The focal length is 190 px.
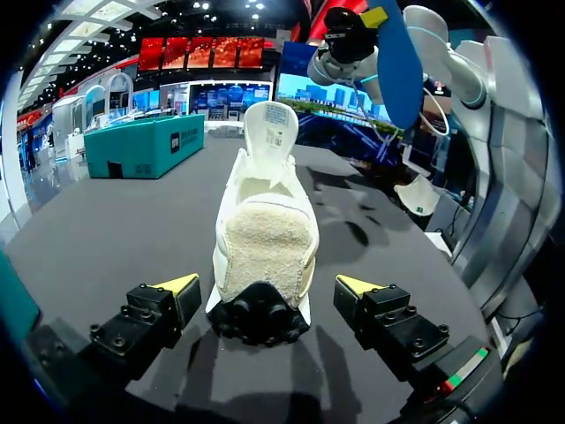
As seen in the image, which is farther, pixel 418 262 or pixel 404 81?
pixel 418 262

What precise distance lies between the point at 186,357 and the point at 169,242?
153 mm

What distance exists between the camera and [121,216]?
0.239 meters

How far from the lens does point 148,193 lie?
31.8 cm

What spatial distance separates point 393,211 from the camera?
1.235 ft

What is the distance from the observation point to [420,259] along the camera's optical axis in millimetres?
234

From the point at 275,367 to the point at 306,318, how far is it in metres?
0.051

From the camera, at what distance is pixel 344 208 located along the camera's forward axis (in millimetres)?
359

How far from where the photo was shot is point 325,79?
0.374 m

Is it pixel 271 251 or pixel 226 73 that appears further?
pixel 226 73

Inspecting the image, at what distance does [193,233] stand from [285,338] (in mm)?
182

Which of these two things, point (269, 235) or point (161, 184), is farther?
point (161, 184)

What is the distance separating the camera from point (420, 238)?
0.956 ft

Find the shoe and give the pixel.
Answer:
(265, 234)

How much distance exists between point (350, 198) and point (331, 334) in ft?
1.068

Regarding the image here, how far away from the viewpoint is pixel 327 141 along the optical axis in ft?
7.548

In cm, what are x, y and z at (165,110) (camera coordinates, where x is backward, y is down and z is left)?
(-435.5, -307.0, 339.7)

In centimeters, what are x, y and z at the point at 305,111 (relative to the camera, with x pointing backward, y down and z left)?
(-207.9, -124.3, -36.2)
